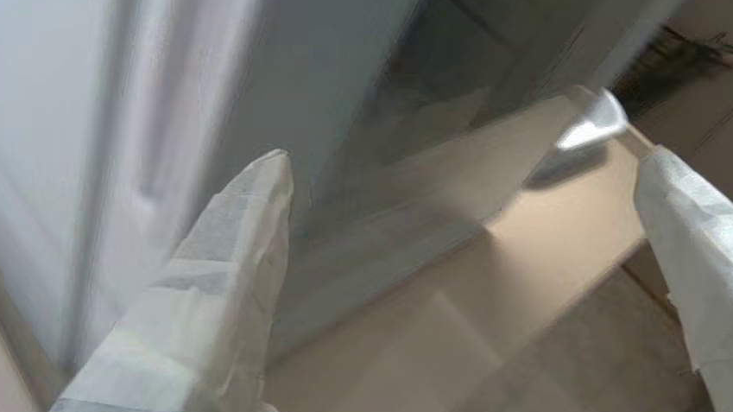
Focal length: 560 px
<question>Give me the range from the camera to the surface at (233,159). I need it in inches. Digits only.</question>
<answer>6.6</answer>
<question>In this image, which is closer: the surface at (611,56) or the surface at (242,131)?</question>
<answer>surface at (242,131)</answer>
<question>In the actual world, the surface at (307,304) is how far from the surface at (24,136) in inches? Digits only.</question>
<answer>7.7</answer>
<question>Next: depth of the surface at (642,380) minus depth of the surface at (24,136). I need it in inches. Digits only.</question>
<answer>63.3</answer>
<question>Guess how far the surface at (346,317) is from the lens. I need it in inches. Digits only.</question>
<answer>16.7</answer>
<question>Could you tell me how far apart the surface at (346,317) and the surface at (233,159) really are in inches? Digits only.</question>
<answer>10.9</answer>
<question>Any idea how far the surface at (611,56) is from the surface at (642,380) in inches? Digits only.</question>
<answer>69.5</answer>
